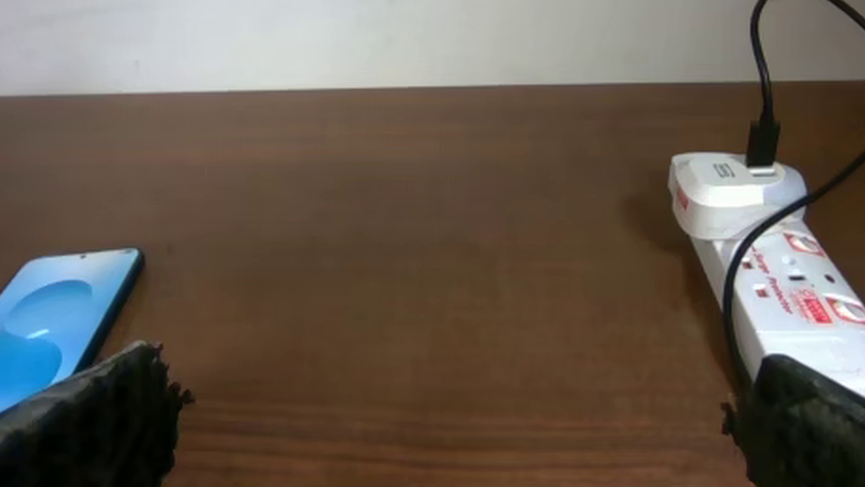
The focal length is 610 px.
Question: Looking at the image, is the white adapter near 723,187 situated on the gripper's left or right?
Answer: Right.

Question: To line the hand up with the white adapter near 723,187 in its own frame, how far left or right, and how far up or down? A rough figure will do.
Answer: Right by 15 cm and down by 9 cm.

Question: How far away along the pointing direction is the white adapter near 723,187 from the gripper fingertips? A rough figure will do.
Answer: 24 cm.

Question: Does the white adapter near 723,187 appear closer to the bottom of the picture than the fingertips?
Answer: No.

